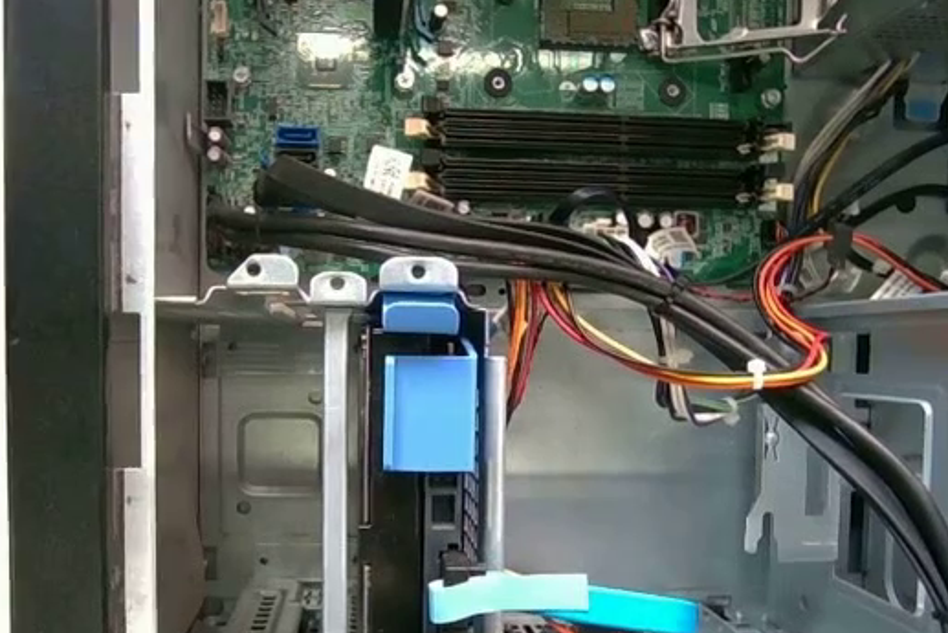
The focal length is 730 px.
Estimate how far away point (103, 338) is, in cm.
14.2
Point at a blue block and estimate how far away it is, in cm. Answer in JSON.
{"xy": [431, 391], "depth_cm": 16.4}
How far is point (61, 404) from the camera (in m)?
0.141
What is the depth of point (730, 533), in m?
0.335
